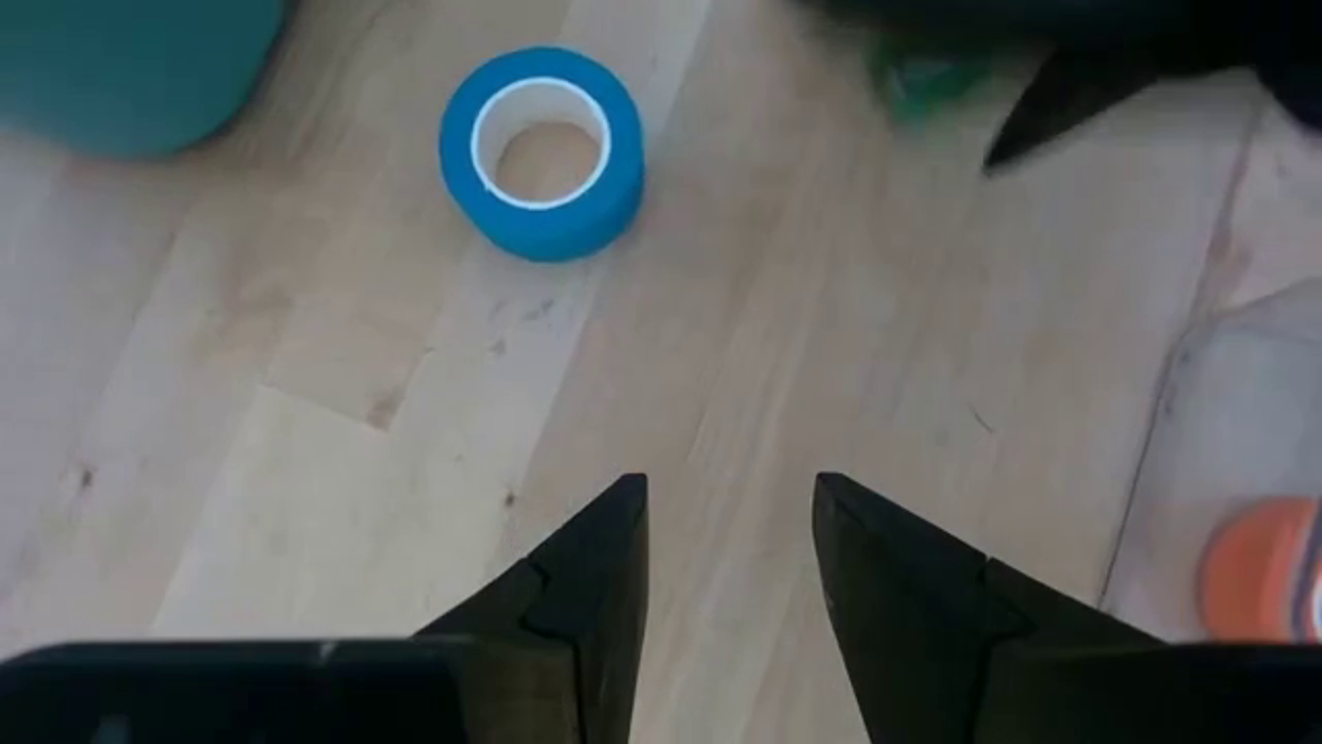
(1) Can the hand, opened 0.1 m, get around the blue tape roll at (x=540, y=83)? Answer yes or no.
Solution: yes
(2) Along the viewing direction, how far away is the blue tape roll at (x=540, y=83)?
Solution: 206 mm
